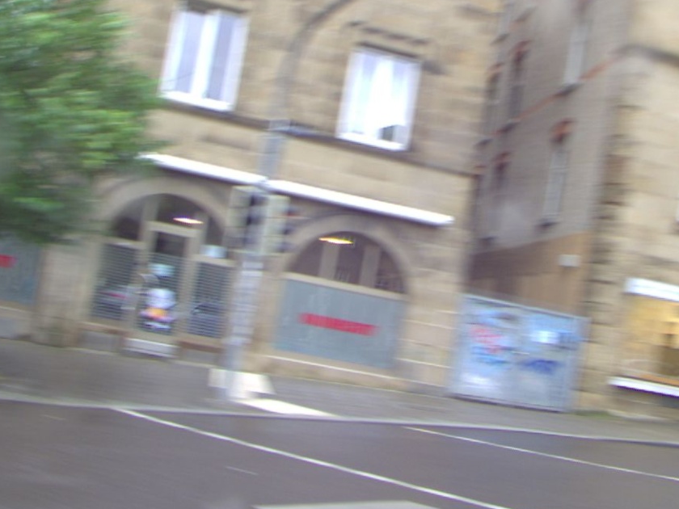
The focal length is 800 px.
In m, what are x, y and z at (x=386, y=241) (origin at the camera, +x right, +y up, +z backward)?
(0.97, 0.23, -16.05)

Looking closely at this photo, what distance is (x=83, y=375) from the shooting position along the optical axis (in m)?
12.2

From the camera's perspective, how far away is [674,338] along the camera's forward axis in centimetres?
2247

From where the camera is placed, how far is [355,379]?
15792 millimetres

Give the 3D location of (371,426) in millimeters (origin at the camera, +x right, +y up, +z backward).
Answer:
(453, -2355, -11161)

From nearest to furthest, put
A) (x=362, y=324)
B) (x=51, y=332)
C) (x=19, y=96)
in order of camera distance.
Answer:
(x=19, y=96) → (x=51, y=332) → (x=362, y=324)

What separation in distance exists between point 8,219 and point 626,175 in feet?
40.5

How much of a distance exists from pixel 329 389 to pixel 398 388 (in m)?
1.93

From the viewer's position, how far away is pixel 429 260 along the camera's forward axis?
16122 millimetres

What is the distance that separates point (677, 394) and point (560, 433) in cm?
493

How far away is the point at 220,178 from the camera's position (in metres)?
15.4

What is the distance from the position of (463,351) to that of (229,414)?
21.9ft

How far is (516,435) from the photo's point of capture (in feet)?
39.9

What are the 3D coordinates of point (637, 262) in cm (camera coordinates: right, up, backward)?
(634, -17, -1683)

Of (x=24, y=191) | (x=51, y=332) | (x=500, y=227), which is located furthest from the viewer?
(x=500, y=227)

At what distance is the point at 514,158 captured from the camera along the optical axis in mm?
23212

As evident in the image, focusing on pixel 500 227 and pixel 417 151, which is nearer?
pixel 417 151

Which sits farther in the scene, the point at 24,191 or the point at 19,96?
the point at 19,96

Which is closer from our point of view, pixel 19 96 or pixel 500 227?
pixel 19 96

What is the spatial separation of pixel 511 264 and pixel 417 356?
674 centimetres

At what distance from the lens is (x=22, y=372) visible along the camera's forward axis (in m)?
11.9

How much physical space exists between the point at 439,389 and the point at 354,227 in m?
3.58

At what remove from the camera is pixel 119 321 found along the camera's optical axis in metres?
15.5
